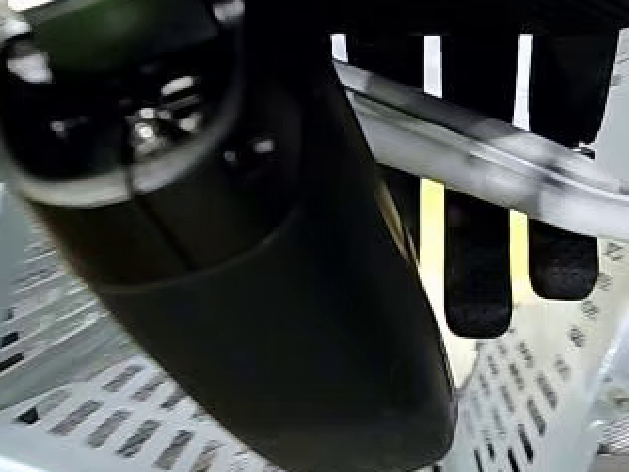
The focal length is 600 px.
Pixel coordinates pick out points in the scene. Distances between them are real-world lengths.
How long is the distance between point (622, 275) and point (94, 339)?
0.26 metres

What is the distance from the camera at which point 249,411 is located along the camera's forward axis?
0.09 m

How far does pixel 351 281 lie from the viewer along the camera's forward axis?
0.253 feet

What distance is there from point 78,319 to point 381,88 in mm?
266

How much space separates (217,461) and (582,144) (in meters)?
0.25

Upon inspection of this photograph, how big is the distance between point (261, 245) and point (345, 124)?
0.058 feet

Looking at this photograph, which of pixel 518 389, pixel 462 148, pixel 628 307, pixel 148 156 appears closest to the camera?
pixel 148 156

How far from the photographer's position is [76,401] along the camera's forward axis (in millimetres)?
326

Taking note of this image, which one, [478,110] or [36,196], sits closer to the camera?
[36,196]

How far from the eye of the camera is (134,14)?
6.2cm

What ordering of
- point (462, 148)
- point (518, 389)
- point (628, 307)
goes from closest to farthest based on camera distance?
1. point (462, 148)
2. point (628, 307)
3. point (518, 389)

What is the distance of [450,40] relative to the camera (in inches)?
3.84

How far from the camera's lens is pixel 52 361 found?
32.1 cm

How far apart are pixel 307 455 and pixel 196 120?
2.26 inches

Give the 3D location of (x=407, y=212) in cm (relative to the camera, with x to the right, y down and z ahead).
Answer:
(1.6, -0.4, 10.5)

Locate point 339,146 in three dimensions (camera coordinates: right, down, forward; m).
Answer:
(0.003, -0.011, 0.071)

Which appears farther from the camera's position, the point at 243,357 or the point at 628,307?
the point at 628,307

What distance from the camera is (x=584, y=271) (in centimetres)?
11.6

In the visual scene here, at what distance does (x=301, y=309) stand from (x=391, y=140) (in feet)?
0.12

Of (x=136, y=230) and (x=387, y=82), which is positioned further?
(x=387, y=82)

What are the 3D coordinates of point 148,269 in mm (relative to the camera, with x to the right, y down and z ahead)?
(-17, 4, 70)

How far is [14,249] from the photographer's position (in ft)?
0.91

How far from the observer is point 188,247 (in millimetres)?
67
